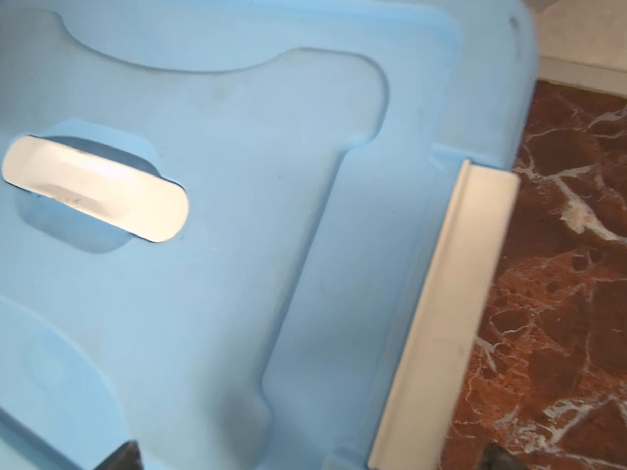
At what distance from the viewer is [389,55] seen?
138 millimetres

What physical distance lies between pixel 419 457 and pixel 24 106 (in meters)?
0.235

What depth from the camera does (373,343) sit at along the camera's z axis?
0.110m

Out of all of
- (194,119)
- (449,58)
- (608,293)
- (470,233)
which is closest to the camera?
(470,233)

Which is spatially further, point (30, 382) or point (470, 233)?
point (30, 382)

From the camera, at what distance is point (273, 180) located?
0.442ft

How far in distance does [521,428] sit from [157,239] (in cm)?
26.6

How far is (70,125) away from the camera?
0.168 metres

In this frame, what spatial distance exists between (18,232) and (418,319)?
0.600 feet

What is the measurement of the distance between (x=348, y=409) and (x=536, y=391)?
8.25 inches

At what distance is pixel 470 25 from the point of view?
0.129 m

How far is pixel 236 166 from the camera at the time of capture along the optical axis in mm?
140

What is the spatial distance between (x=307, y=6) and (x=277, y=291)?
11.4cm

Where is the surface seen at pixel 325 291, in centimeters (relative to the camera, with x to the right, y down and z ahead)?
(0.4, 1.9, 11.8)

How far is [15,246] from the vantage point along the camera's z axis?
0.159 meters

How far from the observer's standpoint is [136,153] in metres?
0.153

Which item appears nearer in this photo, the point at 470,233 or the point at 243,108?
the point at 470,233

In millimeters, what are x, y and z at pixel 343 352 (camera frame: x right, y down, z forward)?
(10, 37, 111)

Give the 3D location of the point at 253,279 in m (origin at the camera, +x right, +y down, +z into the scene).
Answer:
(-0.022, 0.016, 0.125)

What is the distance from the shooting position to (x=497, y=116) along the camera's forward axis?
117 mm

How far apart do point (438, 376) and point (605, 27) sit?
0.339 m

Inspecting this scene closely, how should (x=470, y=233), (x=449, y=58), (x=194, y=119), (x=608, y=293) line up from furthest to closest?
(x=608, y=293)
(x=194, y=119)
(x=449, y=58)
(x=470, y=233)
